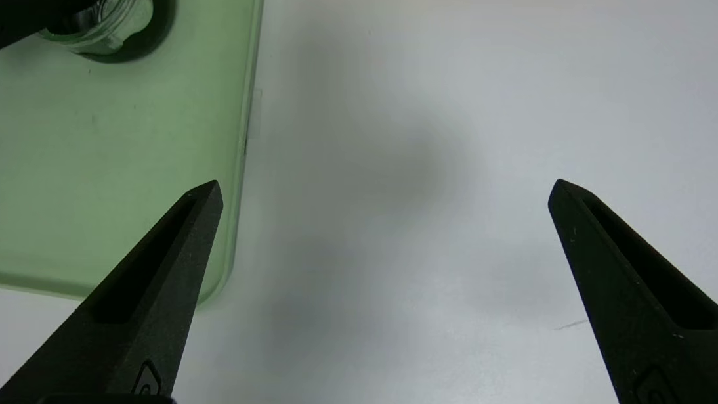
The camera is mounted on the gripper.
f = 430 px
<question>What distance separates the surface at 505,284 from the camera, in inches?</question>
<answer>Approximately 9.6 inches.</answer>
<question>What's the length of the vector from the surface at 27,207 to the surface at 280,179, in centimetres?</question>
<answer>Close to 17.4 centimetres.</answer>
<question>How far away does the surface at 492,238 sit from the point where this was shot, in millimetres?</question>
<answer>It's 246 millimetres away.</answer>
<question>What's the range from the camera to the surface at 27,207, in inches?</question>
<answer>I'd say 10.8 inches.</answer>
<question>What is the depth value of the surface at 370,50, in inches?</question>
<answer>It's about 10.1 inches away.</answer>
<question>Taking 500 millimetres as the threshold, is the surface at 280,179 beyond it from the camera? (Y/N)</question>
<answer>N.</answer>
